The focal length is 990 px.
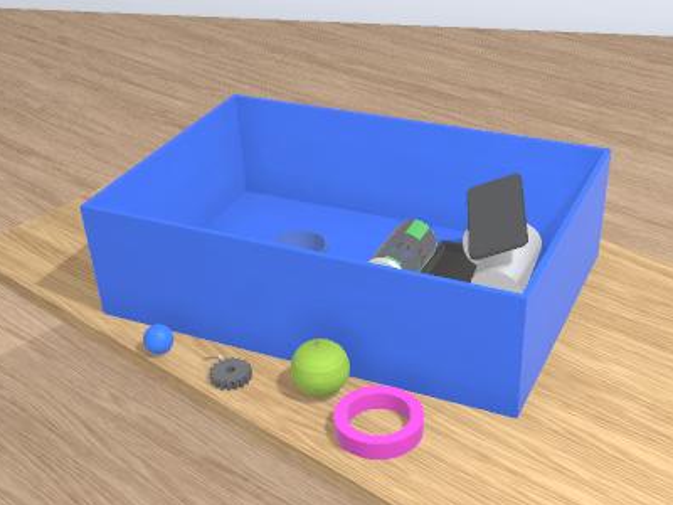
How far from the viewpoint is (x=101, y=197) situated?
4.377ft

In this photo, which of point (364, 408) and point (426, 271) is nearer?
point (364, 408)

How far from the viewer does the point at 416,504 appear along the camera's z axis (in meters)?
1.047

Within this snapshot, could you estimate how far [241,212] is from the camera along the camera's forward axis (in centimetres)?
162.4

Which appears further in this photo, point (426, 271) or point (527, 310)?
point (426, 271)

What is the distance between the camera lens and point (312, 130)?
5.157 ft

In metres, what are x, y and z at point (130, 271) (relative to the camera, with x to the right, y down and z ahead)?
(-0.275, 0.026, 1.327)

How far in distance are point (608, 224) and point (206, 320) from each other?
1.832 meters

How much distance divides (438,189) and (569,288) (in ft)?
0.995

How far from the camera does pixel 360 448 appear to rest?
1.107m

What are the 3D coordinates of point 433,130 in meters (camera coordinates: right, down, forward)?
(0.142, -0.178, 1.478)

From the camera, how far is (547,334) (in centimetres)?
122.6

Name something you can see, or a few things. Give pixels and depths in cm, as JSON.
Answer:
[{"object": "ball", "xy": [158, 339], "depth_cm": 128.0}, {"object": "phone", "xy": [497, 217], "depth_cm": 131.2}, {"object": "gear", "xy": [231, 374], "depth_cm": 123.7}]

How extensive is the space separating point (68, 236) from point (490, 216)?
686 millimetres

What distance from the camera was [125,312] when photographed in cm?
137.2

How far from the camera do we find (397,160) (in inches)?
60.22

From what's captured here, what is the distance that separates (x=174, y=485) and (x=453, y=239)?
878mm
